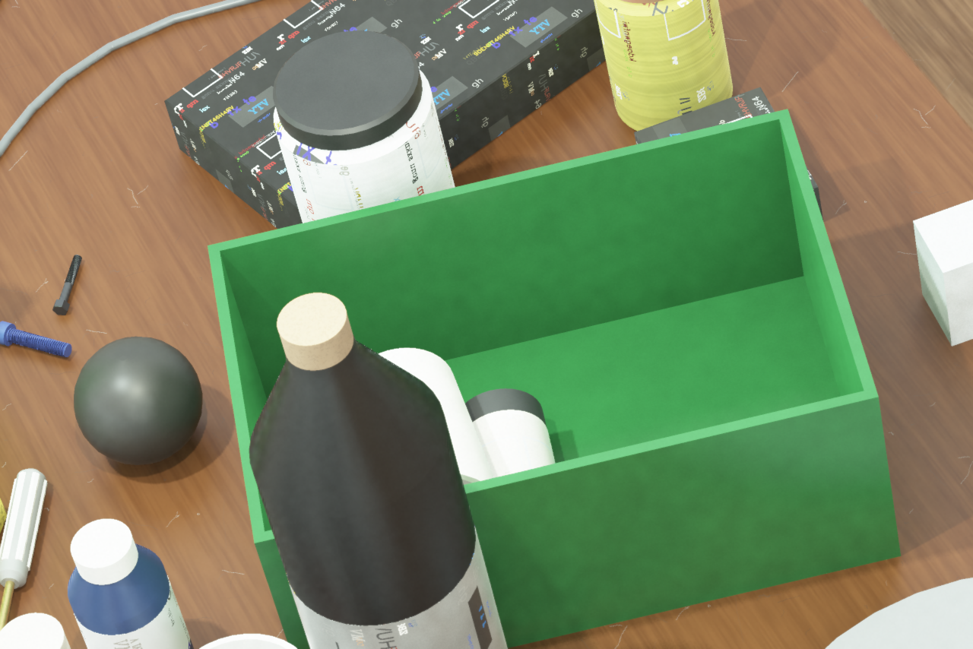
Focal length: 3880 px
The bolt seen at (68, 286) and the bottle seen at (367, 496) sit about 49 cm from each other.
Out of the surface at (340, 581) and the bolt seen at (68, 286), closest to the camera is the surface at (340, 581).
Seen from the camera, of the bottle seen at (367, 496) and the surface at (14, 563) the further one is the surface at (14, 563).
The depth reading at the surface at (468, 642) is 176 cm.
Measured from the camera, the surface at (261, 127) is 212 cm away.
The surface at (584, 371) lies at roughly 201 cm from the camera.
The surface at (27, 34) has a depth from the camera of 227 cm.
